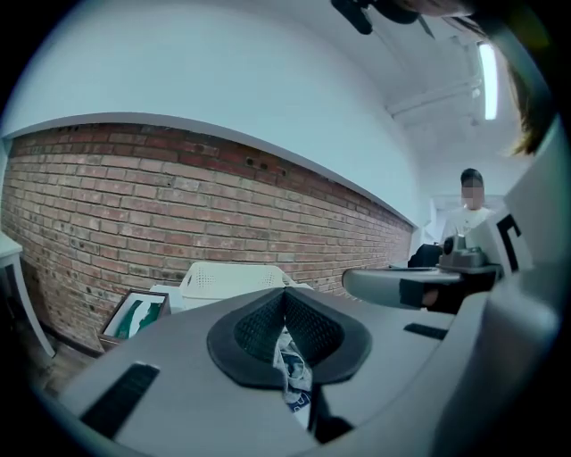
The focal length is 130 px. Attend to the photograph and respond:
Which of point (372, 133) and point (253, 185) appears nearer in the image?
point (253, 185)

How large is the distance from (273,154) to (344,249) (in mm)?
834

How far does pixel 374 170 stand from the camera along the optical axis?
36.09 inches

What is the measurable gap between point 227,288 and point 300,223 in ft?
1.644

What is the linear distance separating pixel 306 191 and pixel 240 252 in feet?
1.638

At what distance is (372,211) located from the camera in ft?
3.801

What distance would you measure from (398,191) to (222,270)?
5.853ft

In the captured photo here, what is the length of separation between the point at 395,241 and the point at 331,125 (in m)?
1.789

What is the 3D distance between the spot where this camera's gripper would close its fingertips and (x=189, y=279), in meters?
0.404

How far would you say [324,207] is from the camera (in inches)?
33.39

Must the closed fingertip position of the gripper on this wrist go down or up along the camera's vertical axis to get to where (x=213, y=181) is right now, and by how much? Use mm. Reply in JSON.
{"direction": "up", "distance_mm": 247}

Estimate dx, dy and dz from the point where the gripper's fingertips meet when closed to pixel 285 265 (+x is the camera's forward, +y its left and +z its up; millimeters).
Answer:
(628, -4, -174)

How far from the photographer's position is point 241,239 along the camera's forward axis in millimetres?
618

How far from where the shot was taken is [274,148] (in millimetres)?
553

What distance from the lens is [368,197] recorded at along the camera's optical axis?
1.005 meters

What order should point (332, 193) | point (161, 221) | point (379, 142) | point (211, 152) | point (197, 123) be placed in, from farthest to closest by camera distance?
1. point (379, 142)
2. point (332, 193)
3. point (211, 152)
4. point (161, 221)
5. point (197, 123)

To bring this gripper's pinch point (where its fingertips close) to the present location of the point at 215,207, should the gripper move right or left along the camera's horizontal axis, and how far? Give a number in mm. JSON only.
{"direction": "left", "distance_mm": 306}

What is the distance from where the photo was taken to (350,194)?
3.180ft

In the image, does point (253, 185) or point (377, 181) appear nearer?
point (253, 185)

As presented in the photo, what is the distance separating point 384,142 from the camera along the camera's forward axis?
3.386ft

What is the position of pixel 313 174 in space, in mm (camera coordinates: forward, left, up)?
(791, -189, 315)

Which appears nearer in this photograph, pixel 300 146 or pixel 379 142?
pixel 300 146

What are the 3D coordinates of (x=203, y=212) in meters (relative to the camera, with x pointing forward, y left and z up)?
(0.534, 0.342, 0.054)

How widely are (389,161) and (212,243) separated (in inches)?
65.64

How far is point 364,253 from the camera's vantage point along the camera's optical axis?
3.735 ft

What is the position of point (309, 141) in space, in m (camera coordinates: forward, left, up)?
(0.601, -0.131, 0.418)

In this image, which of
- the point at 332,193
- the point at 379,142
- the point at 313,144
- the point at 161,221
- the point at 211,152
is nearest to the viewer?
the point at 161,221
